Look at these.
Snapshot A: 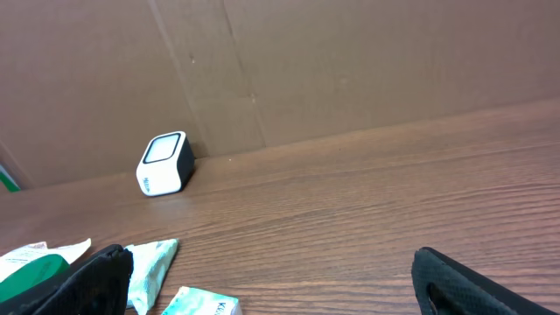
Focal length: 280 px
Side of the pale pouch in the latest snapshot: left.
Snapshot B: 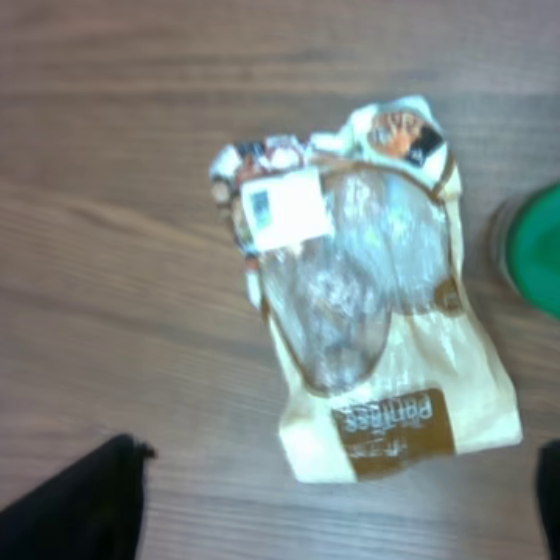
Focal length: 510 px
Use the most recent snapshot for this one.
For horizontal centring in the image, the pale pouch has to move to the left.
